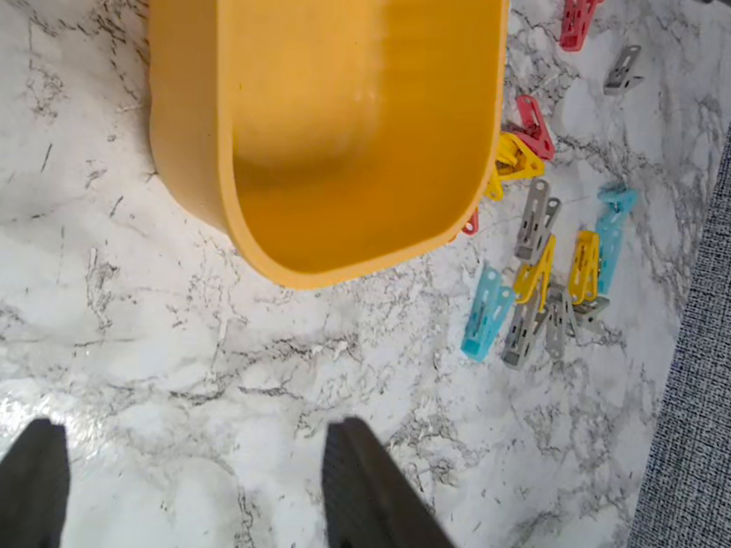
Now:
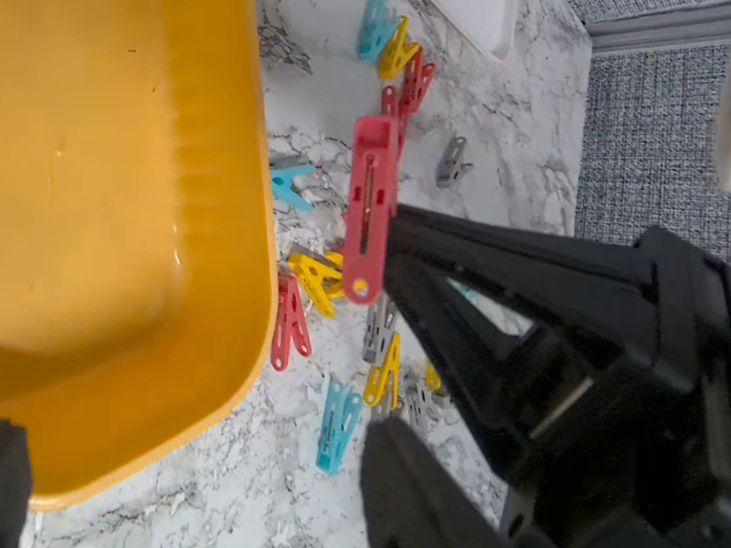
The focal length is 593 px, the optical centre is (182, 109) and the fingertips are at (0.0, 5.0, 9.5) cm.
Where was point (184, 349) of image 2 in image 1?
[375, 187]
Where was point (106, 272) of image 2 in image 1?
[304, 92]
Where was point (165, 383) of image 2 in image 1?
[356, 216]
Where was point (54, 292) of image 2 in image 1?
[259, 99]
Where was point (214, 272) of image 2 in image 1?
[415, 110]
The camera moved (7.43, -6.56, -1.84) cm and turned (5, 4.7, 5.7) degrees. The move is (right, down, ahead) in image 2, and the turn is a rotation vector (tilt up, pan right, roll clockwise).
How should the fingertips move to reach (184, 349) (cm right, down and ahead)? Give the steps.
Same point in image 1: (375, 187)
Lens distortion: small
Corrected for the turn = (375, 187) rotated by (-5, -4.7, -5.7) degrees = (334, 221)
Disparity in x = 334 - 184 = 150 px
Pixels from centre = 334 - 182 = 152 px
Depth = (focal length * move right - pixels from centre * move ahead) / disparity = (593 * 7.43 - 152 * (-1.84)) / 150 = (4405.99 - (-279.68)) / 150 = 4685.67 / 150 = 31.2 cm
Right of the camera: about 0.1 cm
Down from the camera: about 11.8 cm
From the fingertips = (right, down, depth) - fingertips = (0.1, 11.8, 31.2) - (0.0, 5.0, 9.5) = (0.1, 6.8, 21.7) cm
Between the fingers? no
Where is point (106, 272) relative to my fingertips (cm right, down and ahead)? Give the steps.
Same point in image 1: (304, 92)
Lens distortion: small
Corrected for the turn = (304, 92) rotated by (-5, -4.7, -5.7) degrees = (254, 134)
Disparity in x = 254 - 106 = 148 px
Pixels from centre = 254 - 182 = 72 px
Depth = (focal length * move right - pixels from centre * move ahead) / disparity = (593 * 7.43 - 72 * (-1.84)) / 148 = (4405.99 - (-132.48)) / 148 = 4538.47 / 148 = 30.7 cm
Right of the camera: about -3.9 cm
Down from the camera: about 7.9 cm
From the fingertips = (right, down, depth) - fingertips = (-3.9, 7.9, 30.7) - (0.0, 5.0, 9.5) = (-3.9, 2.9, 21.2) cm
Between the fingers? no
